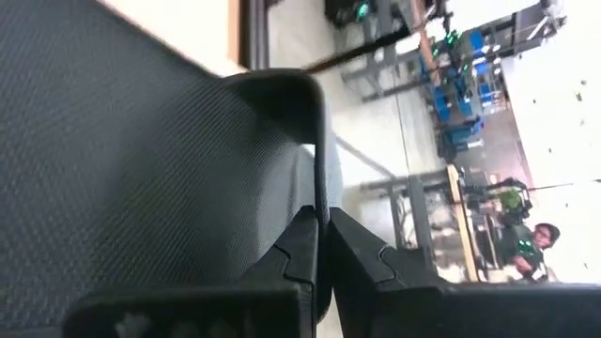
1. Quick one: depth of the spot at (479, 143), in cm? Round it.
around 493 cm
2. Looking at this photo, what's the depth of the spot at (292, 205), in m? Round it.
around 0.16 m
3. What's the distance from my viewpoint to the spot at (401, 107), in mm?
around 4882 mm
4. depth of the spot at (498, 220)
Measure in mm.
around 2660 mm
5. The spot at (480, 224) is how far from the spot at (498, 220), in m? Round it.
around 0.24 m
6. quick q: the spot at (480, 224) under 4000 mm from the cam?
yes
